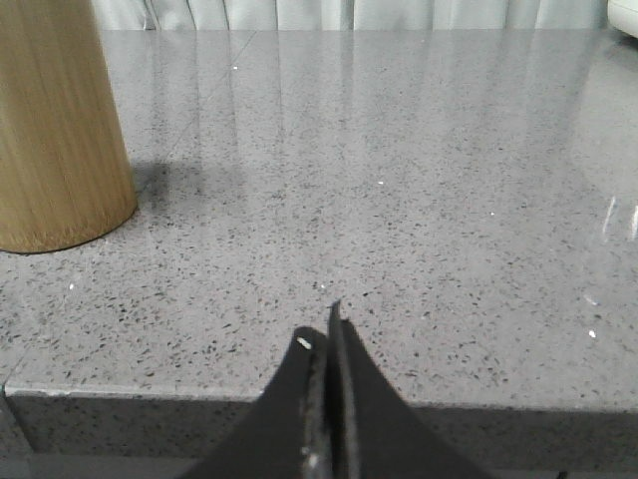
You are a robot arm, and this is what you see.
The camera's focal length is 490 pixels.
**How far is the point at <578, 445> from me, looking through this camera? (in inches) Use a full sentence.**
In this image, the depth of the point at <578, 445> is roughly 6.9 in.

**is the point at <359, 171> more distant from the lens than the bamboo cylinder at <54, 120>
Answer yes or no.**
Yes.

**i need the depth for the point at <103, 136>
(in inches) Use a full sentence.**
Along the camera's viewing axis, the point at <103, 136> is 10.0 in out.

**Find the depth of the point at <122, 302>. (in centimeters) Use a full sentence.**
Seen from the camera, the point at <122, 302> lies at a depth of 21.8 cm.

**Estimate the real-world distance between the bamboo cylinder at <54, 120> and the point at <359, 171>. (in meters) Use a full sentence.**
The point at <359, 171> lies at a distance from the bamboo cylinder at <54, 120> of about 0.178 m.

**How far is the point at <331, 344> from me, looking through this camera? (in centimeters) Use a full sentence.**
Relative to the camera, the point at <331, 344> sits at a depth of 10.1 cm.

